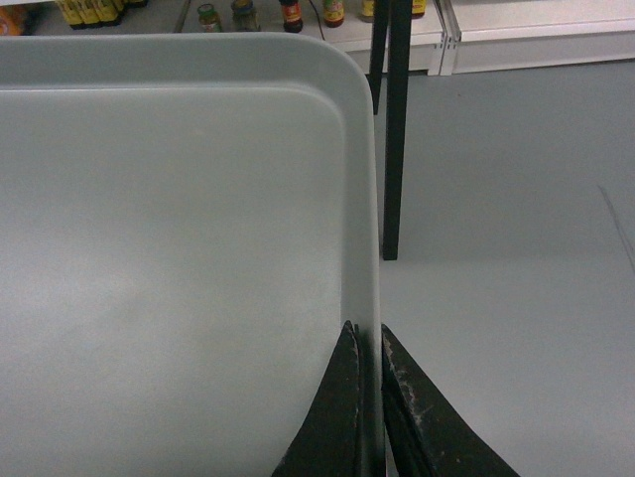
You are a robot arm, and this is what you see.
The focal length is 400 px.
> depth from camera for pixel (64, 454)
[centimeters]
About 9 centimeters
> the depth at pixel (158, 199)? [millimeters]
About 127 millimeters
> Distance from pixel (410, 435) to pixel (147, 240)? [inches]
About 4 inches
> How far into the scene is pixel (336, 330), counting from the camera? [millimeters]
About 103 millimeters
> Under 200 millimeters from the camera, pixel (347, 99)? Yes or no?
Yes
